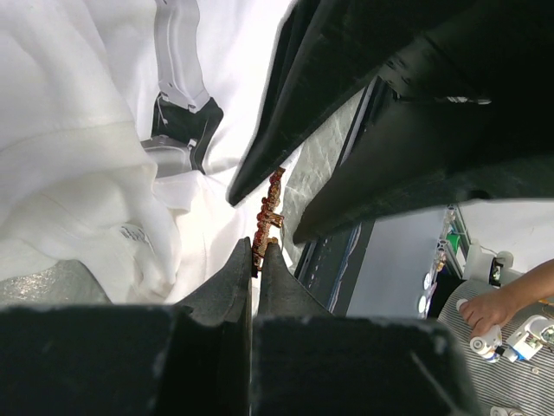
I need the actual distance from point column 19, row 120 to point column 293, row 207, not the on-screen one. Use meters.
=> around 0.286 m
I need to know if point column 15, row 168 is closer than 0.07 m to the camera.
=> nope
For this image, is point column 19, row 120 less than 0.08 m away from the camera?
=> nope
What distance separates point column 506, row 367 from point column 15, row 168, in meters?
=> around 0.973 m
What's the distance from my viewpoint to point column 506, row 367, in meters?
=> around 0.769 m
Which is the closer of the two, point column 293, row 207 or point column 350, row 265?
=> point column 293, row 207
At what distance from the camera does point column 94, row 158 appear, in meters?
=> around 0.159 m
